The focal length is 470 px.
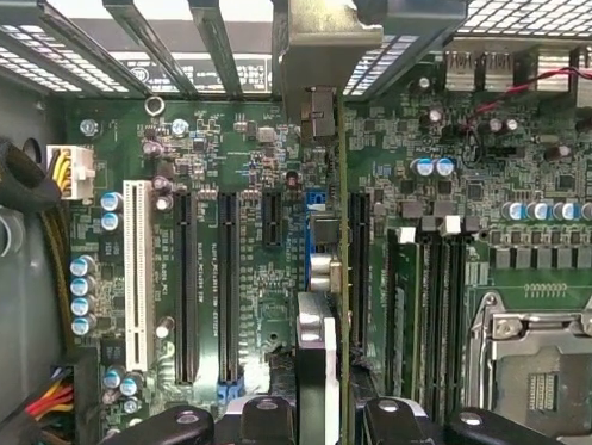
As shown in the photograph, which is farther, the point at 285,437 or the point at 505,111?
the point at 505,111

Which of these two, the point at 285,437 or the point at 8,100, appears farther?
the point at 8,100

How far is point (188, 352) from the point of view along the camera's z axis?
222 mm

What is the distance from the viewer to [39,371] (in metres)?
0.202

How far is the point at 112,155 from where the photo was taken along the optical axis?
21.7cm

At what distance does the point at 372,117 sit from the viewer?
22.3 cm

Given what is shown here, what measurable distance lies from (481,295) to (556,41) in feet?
0.386

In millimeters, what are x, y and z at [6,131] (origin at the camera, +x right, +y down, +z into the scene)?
(-112, -35, 179)

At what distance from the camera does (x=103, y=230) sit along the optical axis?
218mm

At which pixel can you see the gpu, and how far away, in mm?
(319,375), 131 mm

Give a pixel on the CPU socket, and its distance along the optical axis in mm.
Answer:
(541, 375), 232 mm

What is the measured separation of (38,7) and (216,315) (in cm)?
15.0

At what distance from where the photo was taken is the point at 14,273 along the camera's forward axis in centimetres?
18.6

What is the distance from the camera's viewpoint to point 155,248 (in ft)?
0.723

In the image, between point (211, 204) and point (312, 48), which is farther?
point (211, 204)

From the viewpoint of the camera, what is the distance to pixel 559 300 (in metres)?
0.232

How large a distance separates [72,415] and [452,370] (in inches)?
6.94

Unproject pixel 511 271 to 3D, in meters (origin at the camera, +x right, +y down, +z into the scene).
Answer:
(0.106, 0.024, 0.230)

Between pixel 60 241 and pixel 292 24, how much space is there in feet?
0.507
